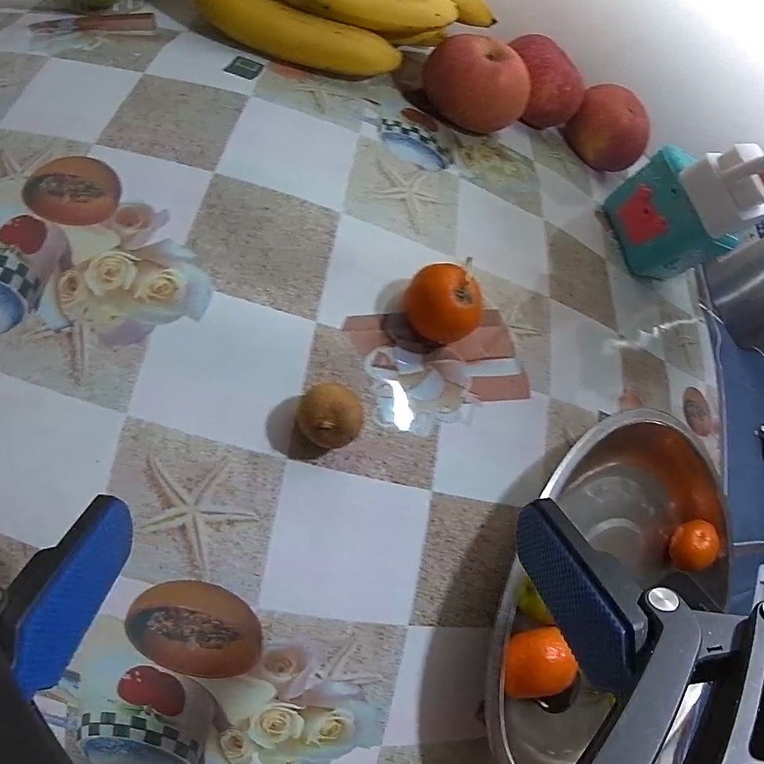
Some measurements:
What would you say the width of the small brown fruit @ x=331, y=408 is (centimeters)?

Just about 2.5 centimeters.

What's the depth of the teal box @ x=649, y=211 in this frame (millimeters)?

Estimated at 258 millimeters.

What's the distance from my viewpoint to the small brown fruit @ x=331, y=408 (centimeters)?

About 16.9 centimeters from the camera.

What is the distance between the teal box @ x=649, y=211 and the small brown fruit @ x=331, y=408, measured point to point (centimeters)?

Looks like 27.9 centimeters.

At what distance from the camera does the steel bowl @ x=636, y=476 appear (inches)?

Maybe 9.0 inches.

